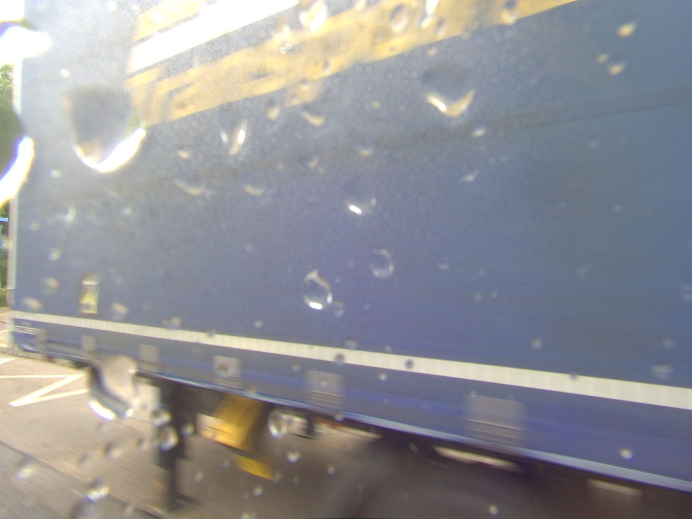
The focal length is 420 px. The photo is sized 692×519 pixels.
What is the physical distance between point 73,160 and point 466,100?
2.43m

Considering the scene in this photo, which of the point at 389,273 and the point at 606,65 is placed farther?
the point at 389,273

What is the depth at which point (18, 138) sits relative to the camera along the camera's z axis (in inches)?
118

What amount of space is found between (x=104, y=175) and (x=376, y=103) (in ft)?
5.86

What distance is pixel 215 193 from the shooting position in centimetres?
195

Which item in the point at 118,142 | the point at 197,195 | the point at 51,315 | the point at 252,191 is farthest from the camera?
the point at 51,315

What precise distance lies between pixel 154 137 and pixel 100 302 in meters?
0.93

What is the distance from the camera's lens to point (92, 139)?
97.0 inches

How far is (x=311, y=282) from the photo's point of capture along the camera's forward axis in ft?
5.45

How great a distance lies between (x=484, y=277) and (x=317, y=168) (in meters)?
0.68

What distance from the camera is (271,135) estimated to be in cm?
160

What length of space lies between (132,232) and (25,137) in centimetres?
149

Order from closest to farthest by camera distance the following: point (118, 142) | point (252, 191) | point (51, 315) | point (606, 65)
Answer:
1. point (606, 65)
2. point (252, 191)
3. point (118, 142)
4. point (51, 315)

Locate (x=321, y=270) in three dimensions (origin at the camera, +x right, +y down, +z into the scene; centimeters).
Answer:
(-9, 4, 164)

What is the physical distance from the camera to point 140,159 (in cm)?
225

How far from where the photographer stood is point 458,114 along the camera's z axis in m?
1.18

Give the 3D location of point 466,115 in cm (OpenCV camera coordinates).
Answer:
(33, -38, 116)

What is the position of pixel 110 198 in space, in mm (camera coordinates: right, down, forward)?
(-1311, -327, 2394)

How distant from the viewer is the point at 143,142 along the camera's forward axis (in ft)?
7.29

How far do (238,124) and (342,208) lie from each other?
0.72 metres

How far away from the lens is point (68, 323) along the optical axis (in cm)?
247

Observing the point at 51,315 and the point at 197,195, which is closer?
the point at 197,195

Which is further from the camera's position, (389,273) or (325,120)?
(325,120)
